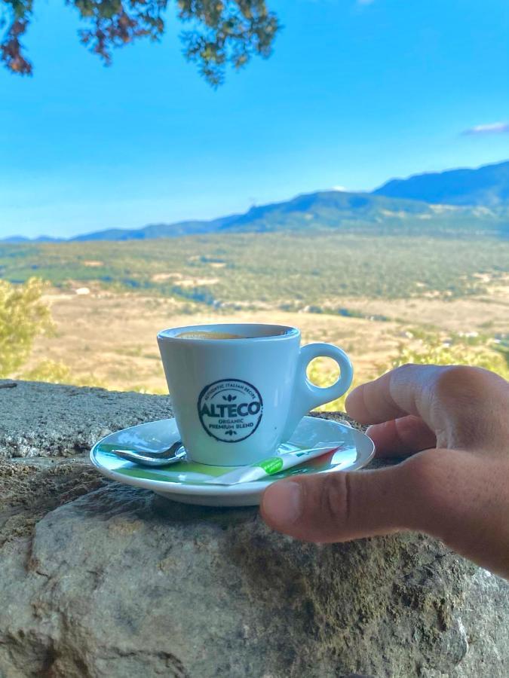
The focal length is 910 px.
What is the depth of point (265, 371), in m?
0.409
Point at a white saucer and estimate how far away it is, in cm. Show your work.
Position in the image: (197, 475)
Edge pixels: (99, 468), (373, 453)
Size in pixels = sqrt((373 - 99)**2 + (468 - 453)**2) = 274 px
Real size ~ 11.9 cm
Distance = focal length * real size / size in pixels = 910 * 11.9 / 274 = 39.5 cm
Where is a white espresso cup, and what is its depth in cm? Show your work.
Position in the image: (242, 387)
Edge pixels: (171, 396), (352, 374)
Size in pixels = sqrt((352 - 171)**2 + (396 - 374)**2) = 182 px
Real size ~ 8.3 cm
Distance = focal length * real size / size in pixels = 910 * 8.3 / 182 = 41.5 cm
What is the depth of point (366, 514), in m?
0.335
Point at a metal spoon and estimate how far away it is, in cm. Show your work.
Position in the image: (154, 456)
Edge pixels: (110, 453), (185, 454)
Size in pixels = sqrt((185 - 110)**2 + (454 - 453)**2) = 75 px
Real size ~ 3.4 cm
Distance = focal length * real size / size in pixels = 910 * 3.4 / 75 = 41.3 cm
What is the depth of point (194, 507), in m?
0.381
